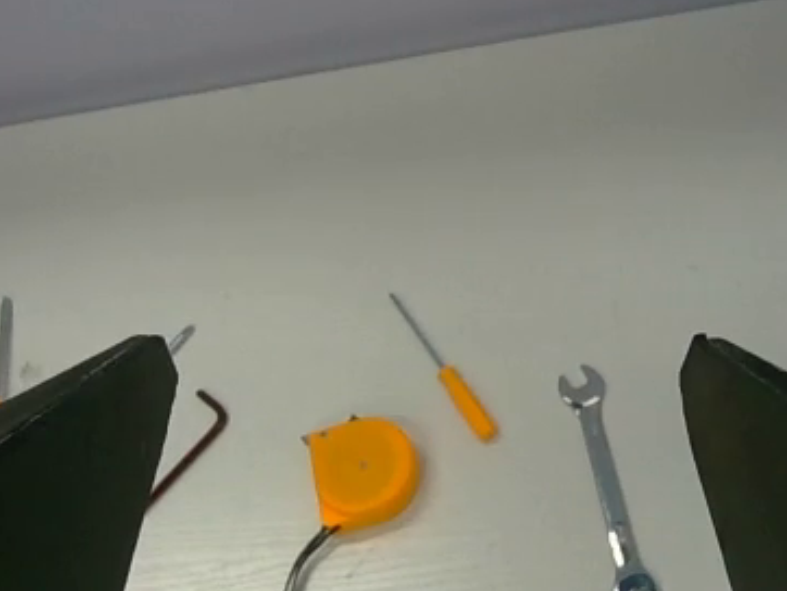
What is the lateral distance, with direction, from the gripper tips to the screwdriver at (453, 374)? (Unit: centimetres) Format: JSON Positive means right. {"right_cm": 1.7}
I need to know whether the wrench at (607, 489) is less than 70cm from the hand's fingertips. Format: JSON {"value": true}
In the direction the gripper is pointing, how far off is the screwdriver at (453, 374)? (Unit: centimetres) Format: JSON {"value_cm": 18.2}
